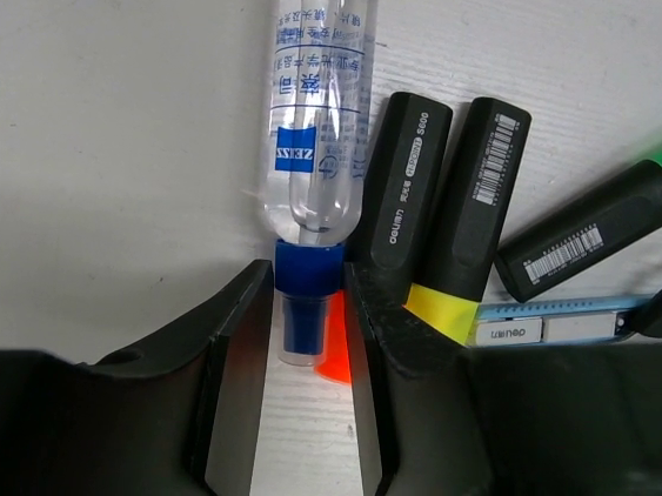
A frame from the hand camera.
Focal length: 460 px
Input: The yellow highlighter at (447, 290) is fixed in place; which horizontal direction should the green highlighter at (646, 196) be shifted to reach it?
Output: left
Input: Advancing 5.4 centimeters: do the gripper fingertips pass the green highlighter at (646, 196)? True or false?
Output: true
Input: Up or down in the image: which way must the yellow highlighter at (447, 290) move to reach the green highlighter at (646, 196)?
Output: up
